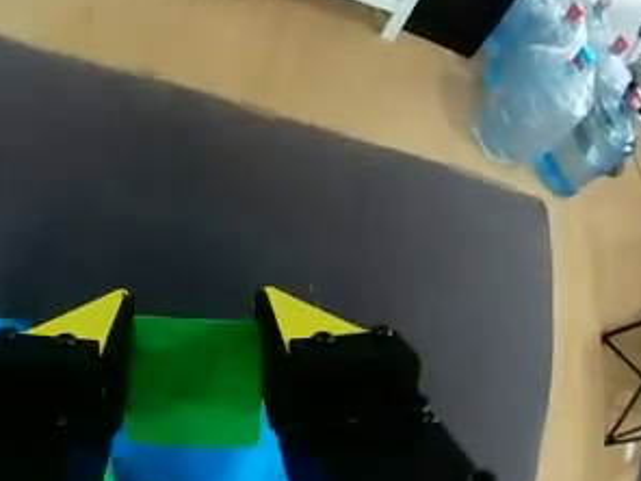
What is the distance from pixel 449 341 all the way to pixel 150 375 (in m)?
0.27

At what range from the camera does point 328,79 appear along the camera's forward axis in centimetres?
133.1

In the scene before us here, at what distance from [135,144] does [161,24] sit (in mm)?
1120

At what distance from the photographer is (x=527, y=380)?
0.34m

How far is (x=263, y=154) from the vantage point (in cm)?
32.8

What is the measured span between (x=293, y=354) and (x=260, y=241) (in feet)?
0.72

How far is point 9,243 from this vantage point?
0.24 m

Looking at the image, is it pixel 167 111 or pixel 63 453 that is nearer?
pixel 63 453

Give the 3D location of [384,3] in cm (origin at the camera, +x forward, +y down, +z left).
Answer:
(133.5, -74.4, -23.7)

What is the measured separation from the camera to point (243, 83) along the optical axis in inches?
48.39

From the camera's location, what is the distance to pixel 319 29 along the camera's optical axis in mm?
1389

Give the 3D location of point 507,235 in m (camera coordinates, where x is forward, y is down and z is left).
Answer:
(0.385, 0.003, -0.167)

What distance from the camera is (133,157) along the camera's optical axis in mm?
293

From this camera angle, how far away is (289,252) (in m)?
0.31

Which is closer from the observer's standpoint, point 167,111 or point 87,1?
point 167,111

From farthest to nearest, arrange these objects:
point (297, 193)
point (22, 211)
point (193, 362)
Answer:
point (297, 193) > point (22, 211) > point (193, 362)

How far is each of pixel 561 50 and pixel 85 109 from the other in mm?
1349

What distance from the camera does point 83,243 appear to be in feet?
0.86

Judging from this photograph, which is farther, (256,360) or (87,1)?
(87,1)

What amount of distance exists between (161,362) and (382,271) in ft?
0.79

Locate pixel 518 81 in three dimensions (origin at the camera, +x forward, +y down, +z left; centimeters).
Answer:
(129.7, -45.2, -64.9)

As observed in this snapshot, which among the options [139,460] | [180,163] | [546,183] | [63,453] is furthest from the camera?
[546,183]

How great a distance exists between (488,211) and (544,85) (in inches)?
41.10
